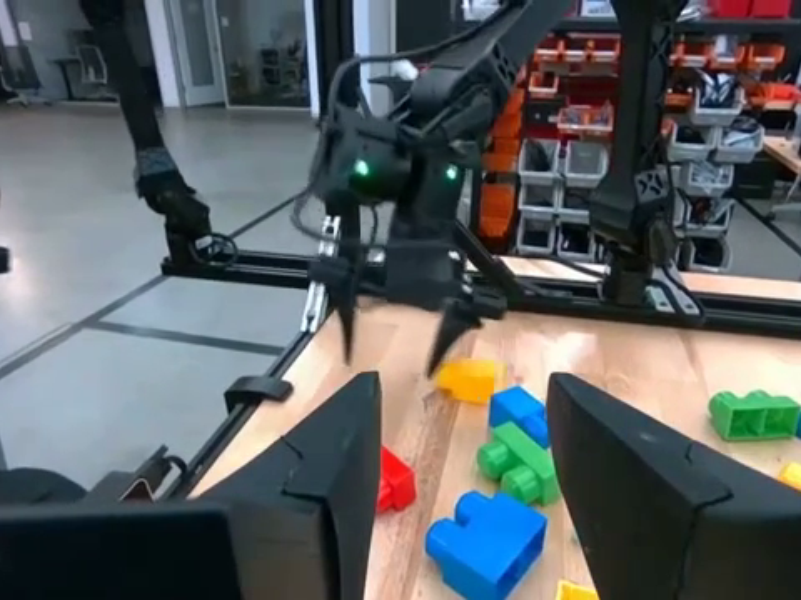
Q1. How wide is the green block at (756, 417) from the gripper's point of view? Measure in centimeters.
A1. 4 centimeters

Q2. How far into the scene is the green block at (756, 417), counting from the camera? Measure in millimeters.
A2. 461 millimeters

